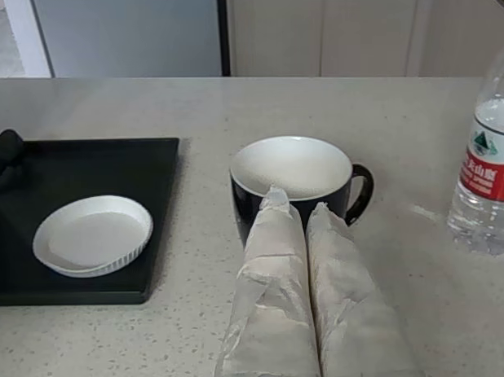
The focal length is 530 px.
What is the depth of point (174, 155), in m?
0.564
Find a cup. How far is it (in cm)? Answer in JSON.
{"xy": [294, 163], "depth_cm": 44.4}
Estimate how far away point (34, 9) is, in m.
1.635
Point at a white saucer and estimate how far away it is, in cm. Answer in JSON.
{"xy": [95, 234], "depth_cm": 47.3}
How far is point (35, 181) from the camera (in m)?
0.537
